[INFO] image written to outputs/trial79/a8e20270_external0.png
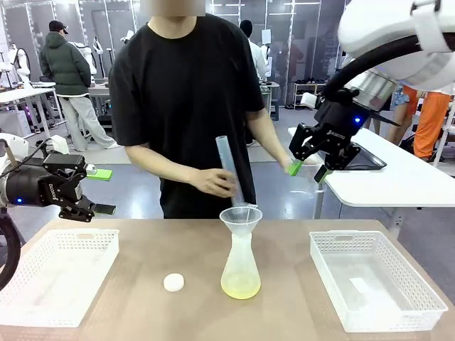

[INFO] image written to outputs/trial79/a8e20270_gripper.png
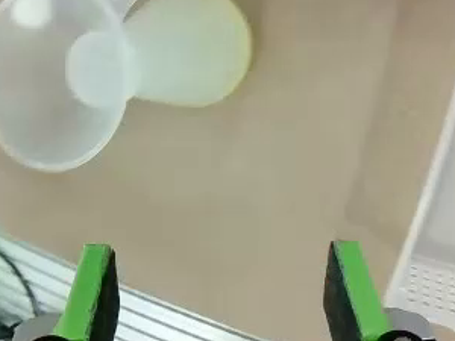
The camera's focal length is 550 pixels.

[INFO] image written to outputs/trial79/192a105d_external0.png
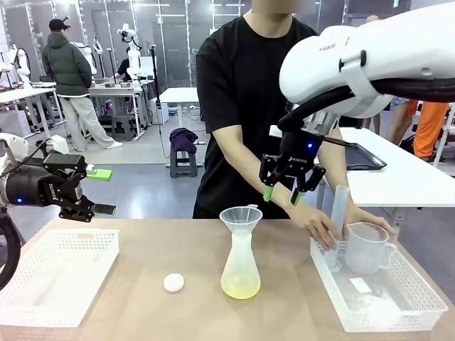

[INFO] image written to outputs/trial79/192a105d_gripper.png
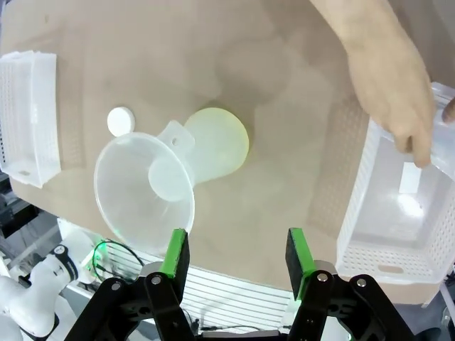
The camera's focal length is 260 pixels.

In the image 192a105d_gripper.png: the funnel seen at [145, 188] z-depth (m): 0.245
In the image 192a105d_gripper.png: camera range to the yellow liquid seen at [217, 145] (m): 0.377
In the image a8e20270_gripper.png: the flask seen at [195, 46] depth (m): 0.436
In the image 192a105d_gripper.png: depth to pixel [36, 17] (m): 0.393
